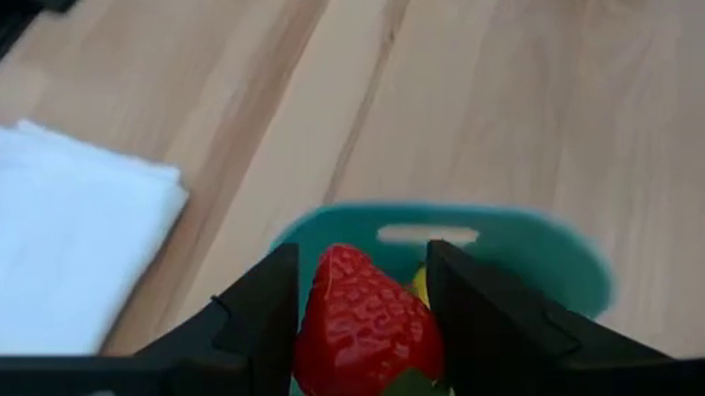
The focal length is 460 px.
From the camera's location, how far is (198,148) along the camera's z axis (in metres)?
0.231

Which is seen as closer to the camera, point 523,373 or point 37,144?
point 523,373

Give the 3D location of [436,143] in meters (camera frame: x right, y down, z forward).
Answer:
(0.040, -0.027, 0.225)

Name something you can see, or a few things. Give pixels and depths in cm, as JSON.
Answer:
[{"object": "red toy strawberry", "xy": [362, 329], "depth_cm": 8.7}]

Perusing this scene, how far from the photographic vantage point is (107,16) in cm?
27.6

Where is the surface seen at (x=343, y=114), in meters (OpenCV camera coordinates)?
(-0.005, -0.043, 0.235)

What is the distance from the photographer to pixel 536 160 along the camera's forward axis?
0.718ft

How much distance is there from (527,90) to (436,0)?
0.076 metres

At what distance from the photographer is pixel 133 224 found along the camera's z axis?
0.668 feet

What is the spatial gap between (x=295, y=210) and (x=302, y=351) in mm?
130

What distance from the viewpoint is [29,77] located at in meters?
0.259

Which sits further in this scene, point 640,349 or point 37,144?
point 37,144

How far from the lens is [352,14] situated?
264 mm

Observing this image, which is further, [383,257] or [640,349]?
[383,257]

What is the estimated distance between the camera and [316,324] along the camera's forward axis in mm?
89

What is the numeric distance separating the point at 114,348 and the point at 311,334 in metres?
0.145

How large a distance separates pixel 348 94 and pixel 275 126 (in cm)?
4.1

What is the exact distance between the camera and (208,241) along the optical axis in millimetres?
210
